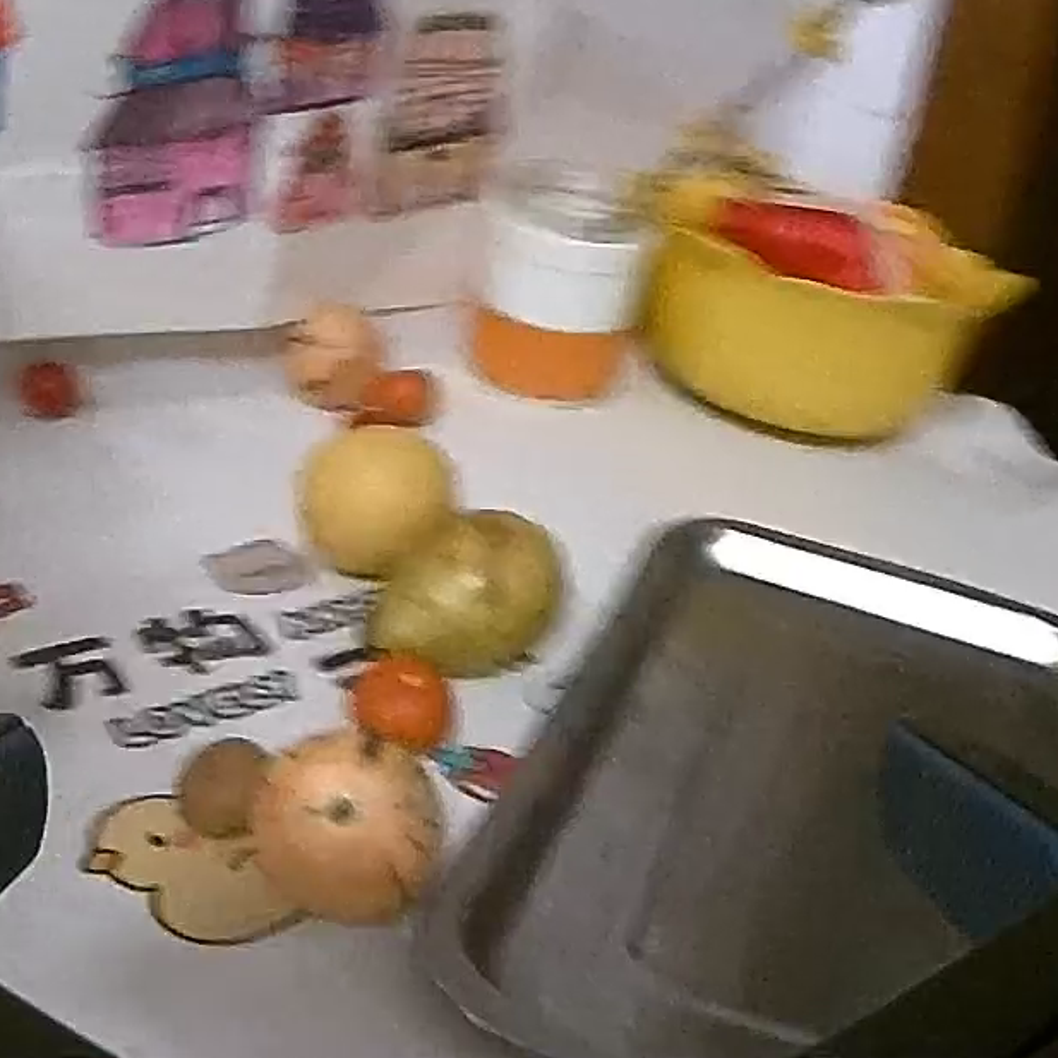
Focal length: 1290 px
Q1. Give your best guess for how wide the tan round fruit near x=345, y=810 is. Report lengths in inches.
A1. 1.9

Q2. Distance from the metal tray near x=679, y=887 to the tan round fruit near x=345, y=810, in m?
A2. 0.111

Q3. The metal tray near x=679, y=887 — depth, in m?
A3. 0.357

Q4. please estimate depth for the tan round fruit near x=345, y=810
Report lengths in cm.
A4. 31.2

